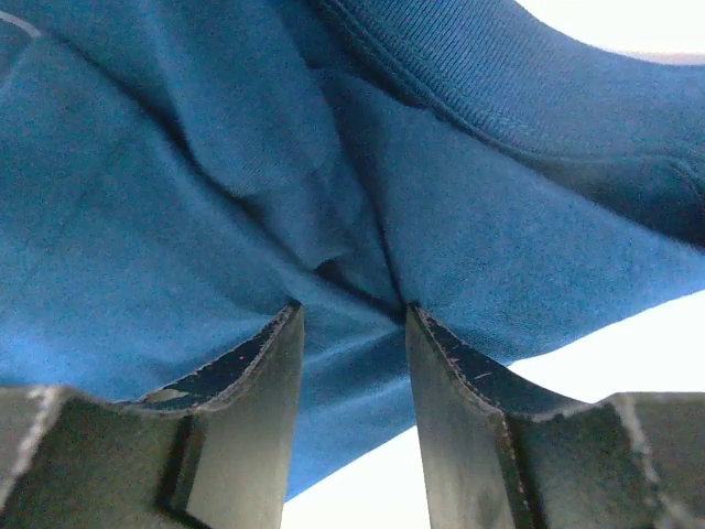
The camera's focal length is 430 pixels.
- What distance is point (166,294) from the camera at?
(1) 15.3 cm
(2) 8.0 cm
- (1) 15.3 cm
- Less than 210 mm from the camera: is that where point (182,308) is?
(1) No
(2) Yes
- (2) Yes
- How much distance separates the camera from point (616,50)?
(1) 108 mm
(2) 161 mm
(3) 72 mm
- (1) 108 mm
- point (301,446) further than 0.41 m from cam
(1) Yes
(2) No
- (2) No
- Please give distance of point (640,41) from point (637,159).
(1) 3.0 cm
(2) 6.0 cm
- (1) 3.0 cm
